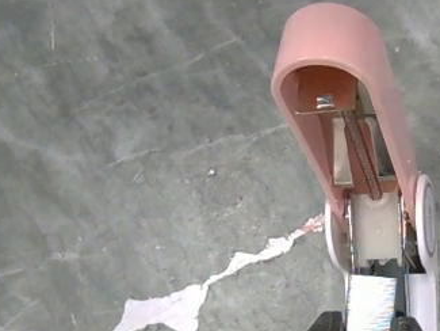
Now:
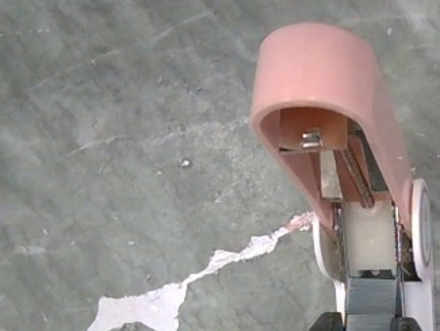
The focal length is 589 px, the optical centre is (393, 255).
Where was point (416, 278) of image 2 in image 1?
[421, 270]
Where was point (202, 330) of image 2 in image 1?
[220, 329]
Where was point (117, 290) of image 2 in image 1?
[142, 293]
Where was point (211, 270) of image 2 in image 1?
[231, 271]
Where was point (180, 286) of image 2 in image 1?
[201, 288]
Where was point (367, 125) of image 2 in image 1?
[374, 90]
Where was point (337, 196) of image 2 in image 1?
[348, 182]
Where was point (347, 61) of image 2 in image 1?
[352, 38]
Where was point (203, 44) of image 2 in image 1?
[231, 65]
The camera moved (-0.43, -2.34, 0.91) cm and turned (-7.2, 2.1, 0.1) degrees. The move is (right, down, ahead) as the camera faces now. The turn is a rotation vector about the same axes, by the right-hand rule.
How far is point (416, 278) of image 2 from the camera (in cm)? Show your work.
Same point in image 1: (421, 270)
Lens distortion: small
Without the rotation = (421, 270) rotated by (7.2, -2.1, -0.1) degrees = (399, 196)
Shift in y = 196 − 278 = -82 px
Pixels from centre = 196 − 255 = -59 px
Depth = (focal length × move down − pixels from centre × move ahead) ÷ shift = (589 × (-2.34) − (-59) × 0.91) ÷ (-82) = (-1378.26 − (-53.69)) ÷ (-82) = -1324.57 ÷ (-82) = 16.2 cm
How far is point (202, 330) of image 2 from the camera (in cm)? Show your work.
Same point in image 1: (220, 329)
Lens distortion: small
Without the rotation = (220, 329) rotated by (7.2, -2.1, -0.1) degrees = (198, 255)
Shift in y = 255 − 330 = -75 px
Pixels from centre = 255 − 255 = 0 px
Depth = (focal length × move down − pixels from centre × move ahead) ÷ shift = (589 × (-2.34) − 0 × 0.91) ÷ (-75) = (-1378.26 − 0) ÷ (-75) = -1378.26 ÷ (-75) = 18.4 cm
